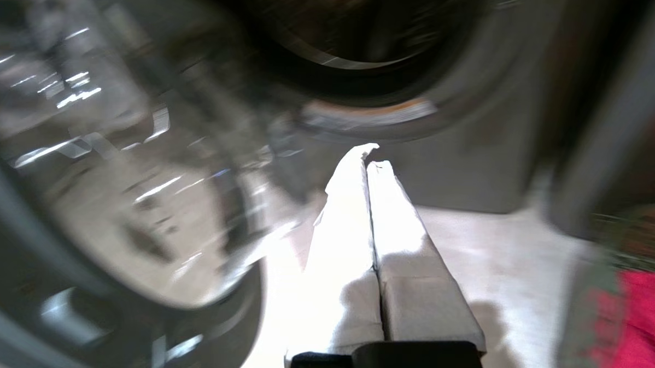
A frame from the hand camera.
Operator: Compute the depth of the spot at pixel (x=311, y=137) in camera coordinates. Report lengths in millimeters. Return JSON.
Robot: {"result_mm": 704}
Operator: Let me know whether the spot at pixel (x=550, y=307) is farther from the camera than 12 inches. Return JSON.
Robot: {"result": true}
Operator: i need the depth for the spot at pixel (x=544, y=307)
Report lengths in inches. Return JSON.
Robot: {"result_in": 27.5}
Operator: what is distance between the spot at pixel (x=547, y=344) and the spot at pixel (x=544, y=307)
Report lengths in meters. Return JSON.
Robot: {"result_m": 0.069}
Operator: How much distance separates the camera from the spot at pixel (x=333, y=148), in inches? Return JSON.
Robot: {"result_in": 27.7}
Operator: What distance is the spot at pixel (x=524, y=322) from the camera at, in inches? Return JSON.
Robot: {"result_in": 27.5}
